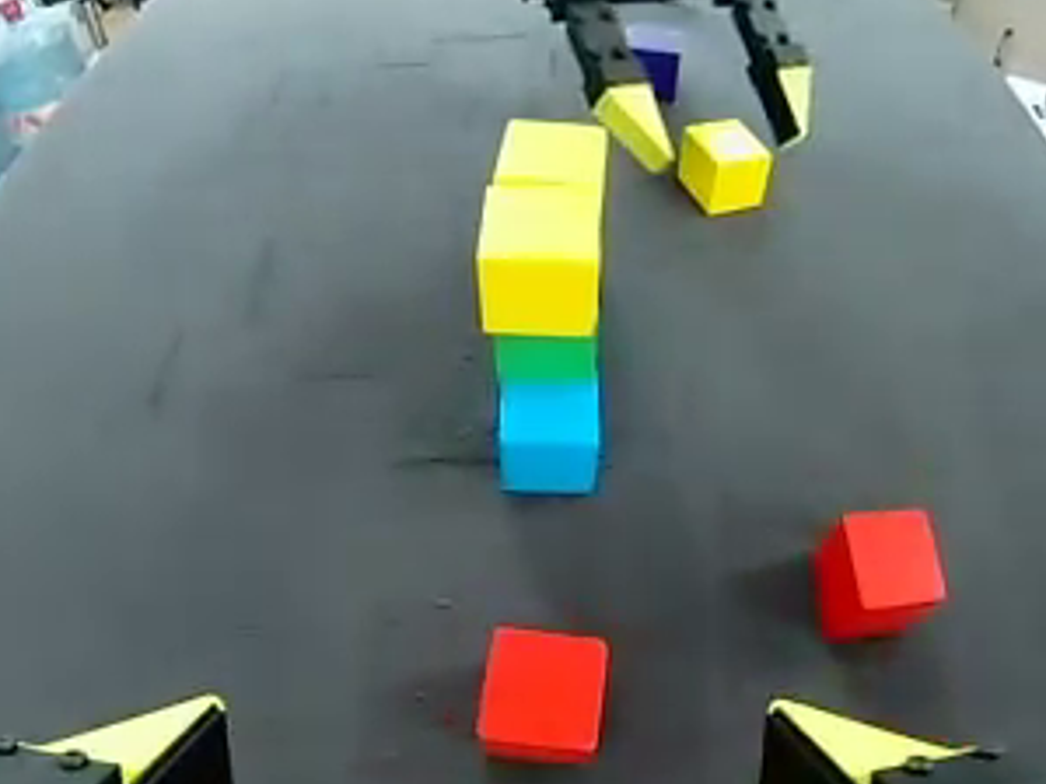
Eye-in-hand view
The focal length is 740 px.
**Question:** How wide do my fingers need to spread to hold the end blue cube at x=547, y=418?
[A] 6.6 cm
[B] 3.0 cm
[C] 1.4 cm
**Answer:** B

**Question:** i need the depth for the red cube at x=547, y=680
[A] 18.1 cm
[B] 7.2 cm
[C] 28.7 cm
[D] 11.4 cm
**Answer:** A

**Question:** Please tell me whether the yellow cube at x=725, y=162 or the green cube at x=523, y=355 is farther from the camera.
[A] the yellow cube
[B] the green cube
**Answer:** A

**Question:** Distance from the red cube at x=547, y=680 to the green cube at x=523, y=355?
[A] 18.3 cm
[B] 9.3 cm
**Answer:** B

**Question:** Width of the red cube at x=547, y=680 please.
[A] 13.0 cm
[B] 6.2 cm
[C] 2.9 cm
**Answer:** C

